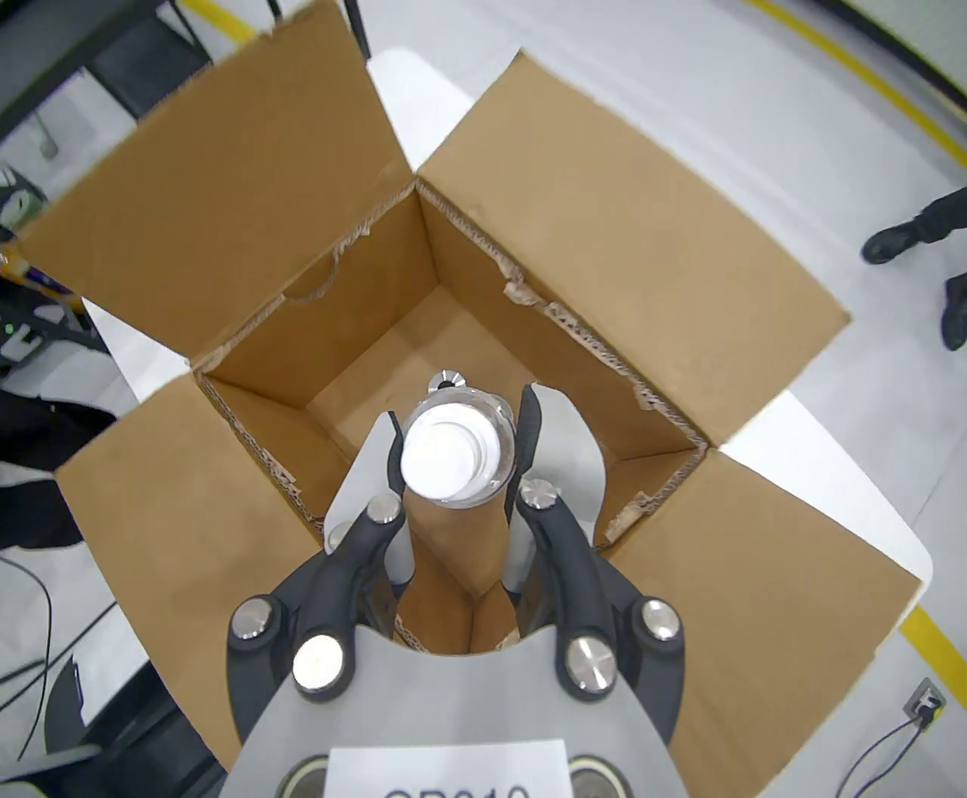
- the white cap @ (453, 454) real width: 1 inch
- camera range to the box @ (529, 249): 11 inches
